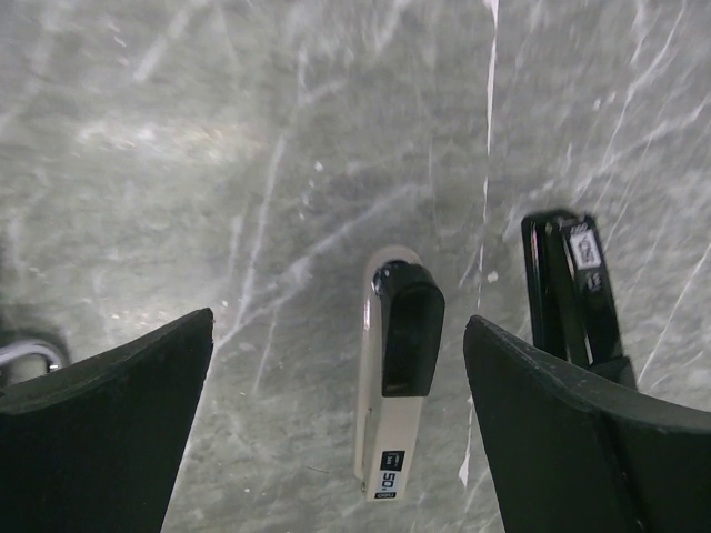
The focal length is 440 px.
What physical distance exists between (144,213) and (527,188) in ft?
0.731

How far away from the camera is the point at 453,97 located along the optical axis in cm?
24.8

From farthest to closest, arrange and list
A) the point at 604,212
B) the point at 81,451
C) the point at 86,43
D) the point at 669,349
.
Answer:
1. the point at 669,349
2. the point at 604,212
3. the point at 86,43
4. the point at 81,451

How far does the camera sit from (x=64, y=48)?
21.4 centimetres

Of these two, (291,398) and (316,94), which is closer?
(316,94)

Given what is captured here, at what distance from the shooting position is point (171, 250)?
0.792 ft

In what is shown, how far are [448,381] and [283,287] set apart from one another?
124 millimetres

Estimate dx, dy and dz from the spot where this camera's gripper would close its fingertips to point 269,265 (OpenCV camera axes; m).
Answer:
(-0.043, -0.020, 0.102)

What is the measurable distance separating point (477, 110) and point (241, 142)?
136 millimetres

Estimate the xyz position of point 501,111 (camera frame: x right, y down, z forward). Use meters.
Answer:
(0.087, -0.093, 0.254)

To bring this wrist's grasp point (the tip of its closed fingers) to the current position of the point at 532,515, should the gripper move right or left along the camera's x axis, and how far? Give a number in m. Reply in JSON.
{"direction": "right", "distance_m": 0.043}

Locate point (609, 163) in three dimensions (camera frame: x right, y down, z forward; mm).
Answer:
(161, -66, 271)

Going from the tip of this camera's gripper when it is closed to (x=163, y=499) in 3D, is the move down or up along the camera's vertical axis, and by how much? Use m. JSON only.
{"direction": "down", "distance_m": 0.043}

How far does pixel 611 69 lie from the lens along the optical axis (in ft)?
0.849

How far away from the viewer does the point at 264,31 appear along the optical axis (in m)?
0.226

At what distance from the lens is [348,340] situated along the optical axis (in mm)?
269

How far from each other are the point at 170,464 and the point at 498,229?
0.720 ft

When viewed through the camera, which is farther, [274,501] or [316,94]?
[274,501]

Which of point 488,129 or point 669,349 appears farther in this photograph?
point 669,349

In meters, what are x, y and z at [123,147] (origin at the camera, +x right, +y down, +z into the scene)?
(-0.121, -0.064, 0.227)

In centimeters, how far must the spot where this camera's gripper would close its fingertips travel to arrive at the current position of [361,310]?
11.7

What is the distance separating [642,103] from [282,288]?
0.815ft

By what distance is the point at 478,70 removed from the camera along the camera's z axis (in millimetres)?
247

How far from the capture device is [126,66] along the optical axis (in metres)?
0.220

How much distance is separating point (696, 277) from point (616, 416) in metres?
0.306

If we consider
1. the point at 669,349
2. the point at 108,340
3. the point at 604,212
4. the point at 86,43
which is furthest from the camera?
the point at 669,349

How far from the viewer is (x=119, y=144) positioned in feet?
0.743
